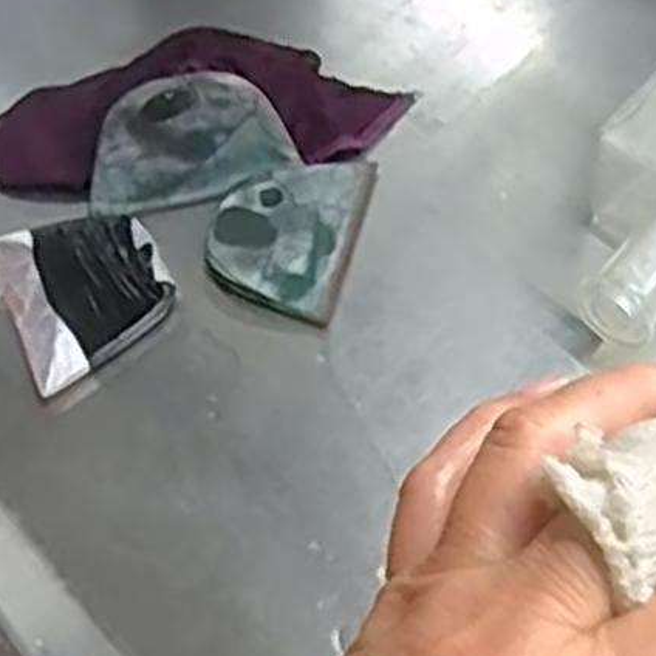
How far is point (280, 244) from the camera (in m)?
0.442
